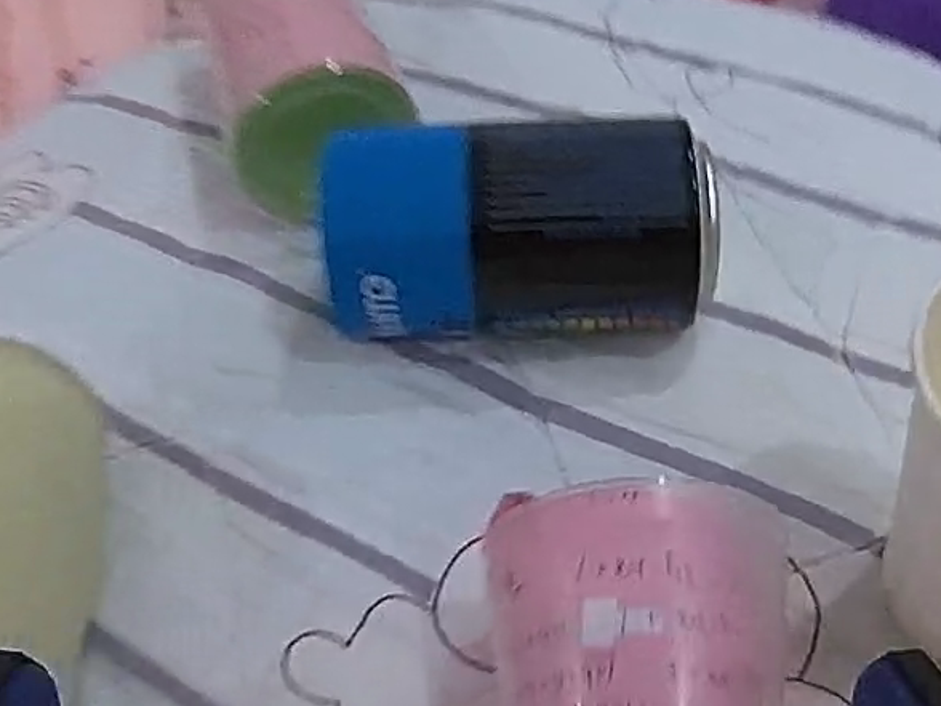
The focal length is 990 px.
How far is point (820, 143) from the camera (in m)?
0.348
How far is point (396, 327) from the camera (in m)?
0.287
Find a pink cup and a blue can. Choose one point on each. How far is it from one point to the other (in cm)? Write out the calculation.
Pink cup: at (634, 601), depth ~ 18.2 cm
Blue can: at (492, 224), depth ~ 26.4 cm
Gap across the image ~ 8.7 cm
Depth gap = 26.4 - 18.2 = 8.2 cm
Distance = sqrt(gap across the image**2 + depth gap**2) = sqrt(8.7**2 + 8.2**2) = 12.0 cm
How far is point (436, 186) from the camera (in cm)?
26.7
